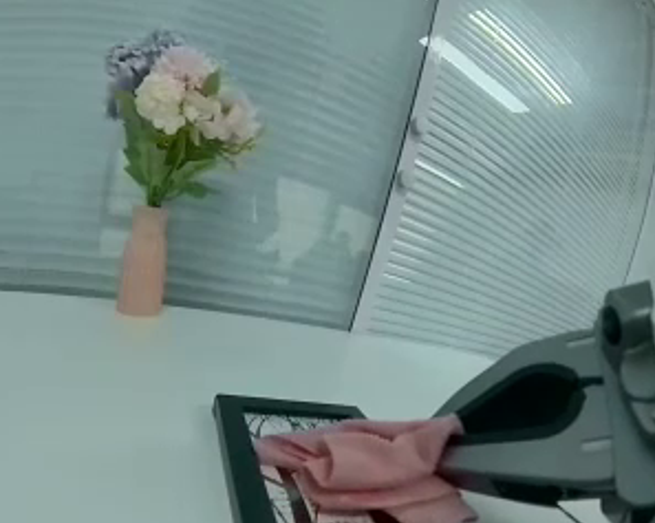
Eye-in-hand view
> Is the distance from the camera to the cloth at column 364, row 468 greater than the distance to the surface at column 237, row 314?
No.
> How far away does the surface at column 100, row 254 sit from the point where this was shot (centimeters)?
Roughly 41.3cm.
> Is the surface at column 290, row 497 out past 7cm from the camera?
Yes.
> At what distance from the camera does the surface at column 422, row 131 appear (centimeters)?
Approximately 58.3cm.
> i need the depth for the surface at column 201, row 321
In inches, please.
Around 15.6in.
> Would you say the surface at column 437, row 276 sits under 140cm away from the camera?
Yes.
